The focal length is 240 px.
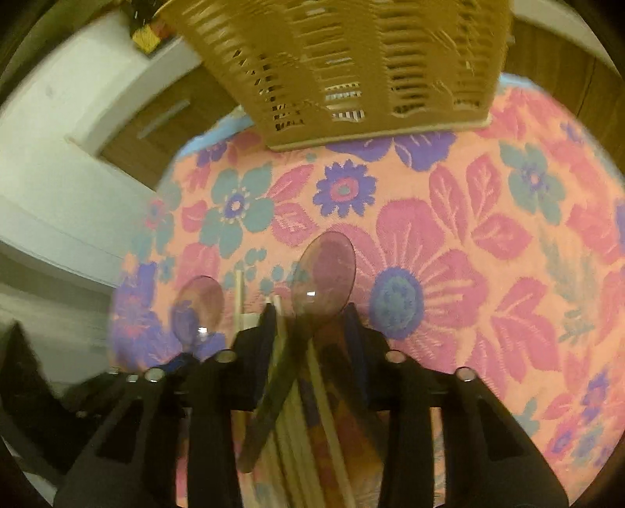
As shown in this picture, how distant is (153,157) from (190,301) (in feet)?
1.336

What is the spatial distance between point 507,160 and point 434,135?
57mm

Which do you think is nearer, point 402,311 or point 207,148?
point 402,311

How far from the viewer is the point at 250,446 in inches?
4.50

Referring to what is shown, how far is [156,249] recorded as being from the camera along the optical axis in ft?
0.658

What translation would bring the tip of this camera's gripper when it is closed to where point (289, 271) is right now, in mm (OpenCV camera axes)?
(-15, -26, 18)

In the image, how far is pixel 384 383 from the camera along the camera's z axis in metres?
0.069

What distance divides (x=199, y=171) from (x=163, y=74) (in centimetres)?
19.0

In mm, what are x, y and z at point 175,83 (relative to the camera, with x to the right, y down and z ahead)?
(-198, -247, 240)

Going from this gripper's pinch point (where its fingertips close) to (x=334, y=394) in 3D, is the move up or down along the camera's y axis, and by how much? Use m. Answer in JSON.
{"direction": "down", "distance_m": 0.041}

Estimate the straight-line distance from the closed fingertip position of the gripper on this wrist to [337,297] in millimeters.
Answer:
18

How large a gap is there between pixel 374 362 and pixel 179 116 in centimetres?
42.9

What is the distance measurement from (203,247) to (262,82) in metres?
0.129

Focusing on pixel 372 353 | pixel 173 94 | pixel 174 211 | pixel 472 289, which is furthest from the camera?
pixel 173 94

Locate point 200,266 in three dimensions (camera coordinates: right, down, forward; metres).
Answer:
(-0.087, 0.009, 0.173)

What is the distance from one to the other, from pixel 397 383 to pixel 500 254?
0.320 ft

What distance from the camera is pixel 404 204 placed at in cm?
13.5

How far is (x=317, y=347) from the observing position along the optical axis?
0.127 m

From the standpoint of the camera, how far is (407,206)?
134 millimetres

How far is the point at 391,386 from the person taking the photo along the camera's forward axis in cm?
6.8

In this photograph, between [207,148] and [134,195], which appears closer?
[207,148]

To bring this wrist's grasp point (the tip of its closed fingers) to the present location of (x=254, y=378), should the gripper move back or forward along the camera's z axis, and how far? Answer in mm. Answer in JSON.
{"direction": "back", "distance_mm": 58}

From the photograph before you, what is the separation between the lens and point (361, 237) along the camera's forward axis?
0.138m

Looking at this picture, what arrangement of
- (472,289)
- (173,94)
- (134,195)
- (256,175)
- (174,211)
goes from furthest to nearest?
(134,195) > (173,94) > (174,211) > (256,175) > (472,289)

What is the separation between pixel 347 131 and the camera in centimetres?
15.5

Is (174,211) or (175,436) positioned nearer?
(175,436)

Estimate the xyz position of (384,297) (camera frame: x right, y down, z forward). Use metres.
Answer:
(0.039, 0.023, 0.124)
